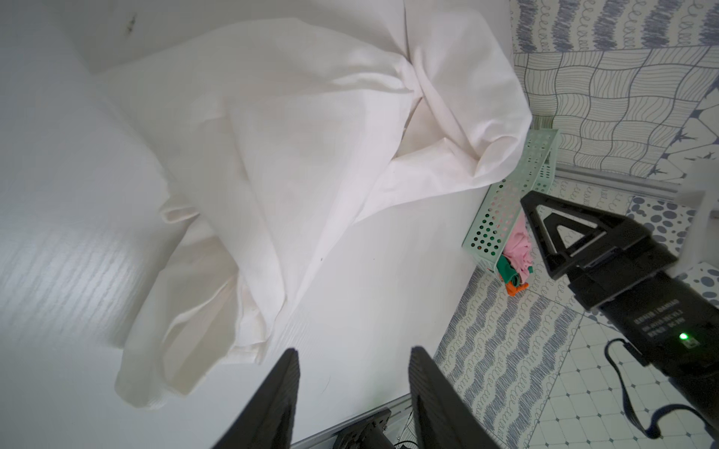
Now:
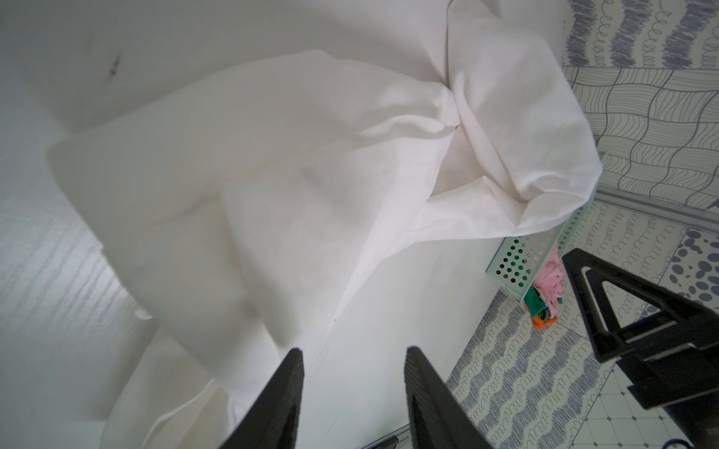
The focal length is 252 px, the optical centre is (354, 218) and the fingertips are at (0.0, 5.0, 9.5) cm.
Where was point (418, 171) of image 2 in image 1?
[383, 123]
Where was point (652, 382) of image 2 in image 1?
[592, 286]
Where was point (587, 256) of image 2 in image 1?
[540, 195]
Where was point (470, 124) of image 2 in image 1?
[430, 93]
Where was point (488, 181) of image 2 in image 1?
[448, 142]
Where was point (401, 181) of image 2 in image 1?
[370, 129]
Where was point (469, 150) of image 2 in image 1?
[431, 118]
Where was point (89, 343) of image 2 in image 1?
[106, 278]
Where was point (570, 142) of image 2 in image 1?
[504, 94]
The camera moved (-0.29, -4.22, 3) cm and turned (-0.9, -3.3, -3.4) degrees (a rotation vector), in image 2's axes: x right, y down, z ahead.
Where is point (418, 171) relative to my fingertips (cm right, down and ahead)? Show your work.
In image 1: (383, 123)
Lens distortion: small, but non-square pixels can throw off triangulation
Depth by eye ≈ 16.1 cm
Right of the camera ≈ 4.0 cm
Down from the camera ≈ -2.8 cm
From the fingertips = (right, down, depth) - fingertips = (4.0, -2.8, 16.1) - (0.0, 5.0, 9.5) = (4.0, -7.8, 6.6) cm
Would the fingertips close on that exact spot? no
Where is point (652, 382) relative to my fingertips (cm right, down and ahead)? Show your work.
In image 1: (592, 286)
Lens distortion: small
Corrected for the turn = (592, 286) rotated by (0.9, 3.3, 3.4) degrees = (615, 301)
Parallax in y = 301 - 382 = -81 px
Pixels from centre = 301 - 218 = 83 px
Depth = (focal length * move down - pixels from centre * move ahead) / parallax = (252 * (-4.22) - 83 * 3) / (-81) = (-1063.44 - 249) / (-81) = -1312.44 / (-81) = 16.2 cm
Right of the camera ≈ 19.2 cm
Down from the camera ≈ 9.9 cm
From the fingertips = (right, down, depth) - fingertips = (19.2, 9.9, 16.2) - (0.0, 5.0, 9.5) = (19.2, 4.9, 6.7) cm
Would the fingertips close on that exact spot? no
